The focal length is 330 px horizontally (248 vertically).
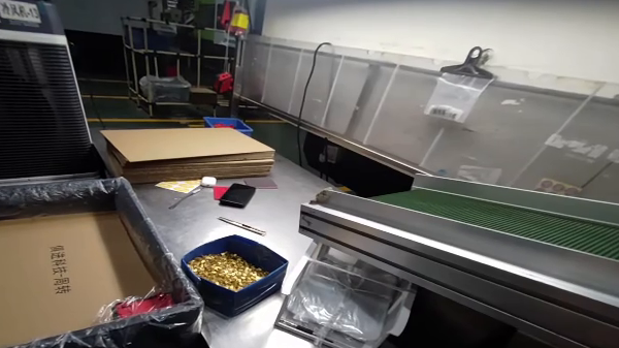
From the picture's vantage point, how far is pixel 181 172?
98.2 centimetres

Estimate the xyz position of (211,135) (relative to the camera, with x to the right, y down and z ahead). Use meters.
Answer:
(-0.349, -0.174, 1.184)

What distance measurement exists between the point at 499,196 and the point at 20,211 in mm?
1037

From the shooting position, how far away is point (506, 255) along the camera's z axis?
404 millimetres

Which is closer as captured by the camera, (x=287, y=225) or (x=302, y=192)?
(x=287, y=225)

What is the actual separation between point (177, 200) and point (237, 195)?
17.8cm

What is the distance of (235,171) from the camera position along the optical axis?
109.1cm

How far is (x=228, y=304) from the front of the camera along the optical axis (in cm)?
46.4

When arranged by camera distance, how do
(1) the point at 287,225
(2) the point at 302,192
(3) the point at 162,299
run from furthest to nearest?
1. (2) the point at 302,192
2. (1) the point at 287,225
3. (3) the point at 162,299

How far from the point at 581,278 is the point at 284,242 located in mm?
514

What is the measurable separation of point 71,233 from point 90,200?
0.110 meters

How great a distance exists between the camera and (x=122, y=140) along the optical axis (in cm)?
100.1

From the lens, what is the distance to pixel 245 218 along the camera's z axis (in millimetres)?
837

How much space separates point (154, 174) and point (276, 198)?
1.225ft

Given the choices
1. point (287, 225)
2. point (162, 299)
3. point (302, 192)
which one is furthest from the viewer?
point (302, 192)

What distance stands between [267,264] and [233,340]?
0.199 meters

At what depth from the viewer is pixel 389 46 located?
106.6 centimetres

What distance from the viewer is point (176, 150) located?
0.994m

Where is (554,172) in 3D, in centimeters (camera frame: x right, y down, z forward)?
(47.5, 0.8, 74.9)

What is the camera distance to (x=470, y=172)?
0.865 meters

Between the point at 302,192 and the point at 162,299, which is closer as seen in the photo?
the point at 162,299

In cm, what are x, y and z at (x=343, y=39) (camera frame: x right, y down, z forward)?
(8.2, -50.1, 116.4)
